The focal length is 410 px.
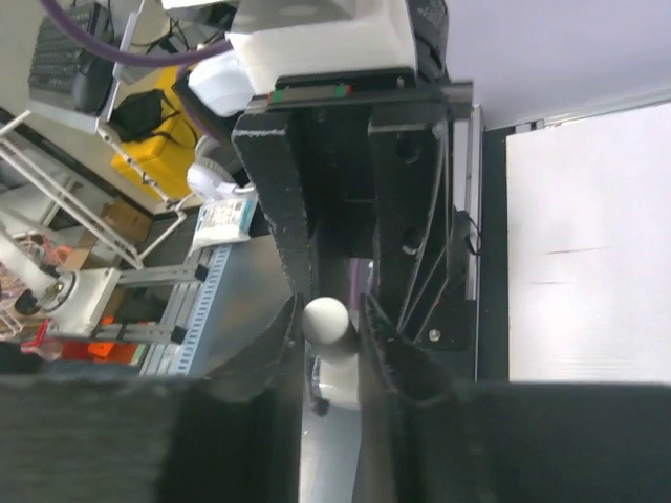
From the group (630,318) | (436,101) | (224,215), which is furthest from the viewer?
(224,215)

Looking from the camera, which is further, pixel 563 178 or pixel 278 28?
pixel 563 178

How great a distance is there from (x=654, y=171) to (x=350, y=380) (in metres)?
0.53

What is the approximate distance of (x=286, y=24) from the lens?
4.89 inches

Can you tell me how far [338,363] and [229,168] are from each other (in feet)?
2.46

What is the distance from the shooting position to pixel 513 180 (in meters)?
0.58

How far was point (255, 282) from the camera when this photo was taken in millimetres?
711

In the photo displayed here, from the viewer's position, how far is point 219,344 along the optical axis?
0.68 meters

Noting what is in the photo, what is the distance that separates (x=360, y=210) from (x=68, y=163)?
8.877 feet

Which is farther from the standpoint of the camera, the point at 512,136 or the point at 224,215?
the point at 224,215

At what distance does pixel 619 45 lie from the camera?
55.1cm

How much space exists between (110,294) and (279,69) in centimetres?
87.1

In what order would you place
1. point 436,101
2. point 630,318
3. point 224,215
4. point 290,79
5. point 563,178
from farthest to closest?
point 224,215 > point 563,178 > point 630,318 > point 290,79 > point 436,101

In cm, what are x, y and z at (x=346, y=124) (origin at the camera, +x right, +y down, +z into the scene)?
(0.3, -4.4, 13.6)

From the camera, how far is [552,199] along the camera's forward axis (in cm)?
53.3

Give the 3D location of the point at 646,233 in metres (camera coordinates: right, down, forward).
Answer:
(0.349, -0.027, 0.457)

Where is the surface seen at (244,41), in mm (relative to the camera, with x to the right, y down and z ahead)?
(-30, -71, 133)

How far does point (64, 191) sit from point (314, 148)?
2540 mm

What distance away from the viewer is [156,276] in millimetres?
831

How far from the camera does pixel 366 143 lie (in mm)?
141

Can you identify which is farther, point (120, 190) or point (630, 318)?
point (120, 190)

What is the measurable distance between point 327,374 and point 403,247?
5.5cm

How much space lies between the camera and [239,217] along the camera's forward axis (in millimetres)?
725
